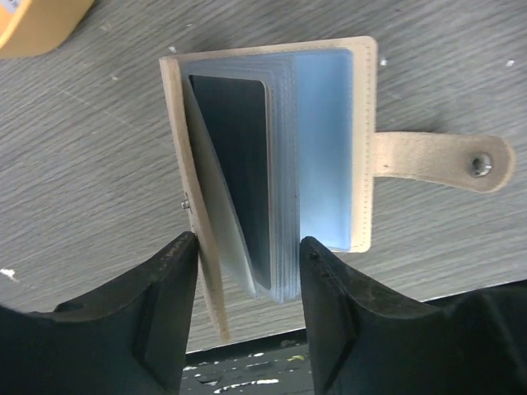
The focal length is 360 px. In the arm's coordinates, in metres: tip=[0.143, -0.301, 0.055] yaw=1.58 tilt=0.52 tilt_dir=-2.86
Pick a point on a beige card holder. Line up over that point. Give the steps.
Beige card holder: pixel (360, 148)
Going straight down, the gripper lands at: (246, 242)
Gap right in the picture ≈ 0.047 m
Gap up in the picture ≈ 0.034 m
Picture right, in the arm's axes = (cos(yaw), sin(yaw)) = (cos(1.58), sin(1.58)) = (-0.009, 1.000)
Picture up, in the arm's axes = (-sin(yaw), cos(yaw)) = (-1.000, -0.009)
Move = gap right × picture right + gap up × picture up = 0.047 × (-0.009, 1.000) + 0.034 × (-1.000, -0.009) = (-0.034, 0.047) m
Goal = tip + move = (0.143, -0.301) + (-0.034, 0.047) = (0.109, -0.254) m
Distance to move = √((-0.034)² + 0.047²) = 0.058 m
Lined up before moving (within 0.02 m)? 0.058 ≥ 0.02, so no
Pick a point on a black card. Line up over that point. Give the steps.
Black card: pixel (233, 157)
Going straight down, the gripper lands at: (246, 242)
Gap right in the picture ≈ -0.004 m
Gap up in the picture ≈ 0.038 m
Picture right, in the arm's axes = (cos(yaw), sin(yaw)) = (cos(1.58), sin(1.58)) = (-0.009, 1.000)
Picture up, in the arm's axes = (-sin(yaw), cos(yaw)) = (-1.000, -0.009)
Move = gap right × picture right + gap up × picture up = -0.004 × (-0.009, 1.000) + 0.038 × (-1.000, -0.009) = (-0.038, -0.004) m
Goal = tip + move = (0.143, -0.301) + (-0.038, -0.004) = (0.105, -0.305) m
Distance to move = √((-0.038)² + (-0.004)²) = 0.038 m
Lined up before moving (within 0.02 m)? 0.038 ≥ 0.02, so no
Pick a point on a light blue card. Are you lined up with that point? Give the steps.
Light blue card: pixel (326, 148)
Going straight down, the gripper lands at: (246, 242)
Gap right in the picture ≈ 0.031 m
Gap up in the picture ≈ 0.035 m
Picture right, in the arm's axes = (cos(yaw), sin(yaw)) = (cos(1.58), sin(1.58)) = (-0.009, 1.000)
Picture up, in the arm's axes = (-sin(yaw), cos(yaw)) = (-1.000, -0.009)
Move = gap right × picture right + gap up × picture up = 0.031 × (-0.009, 1.000) + 0.035 × (-1.000, -0.009) = (-0.035, 0.031) m
Goal = tip + move = (0.143, -0.301) + (-0.035, 0.031) = (0.108, -0.270) m
Distance to move = √((-0.035)² + 0.031²) = 0.047 m
Lined up (within 0.02 m)? 0.047 ≥ 0.02, so no
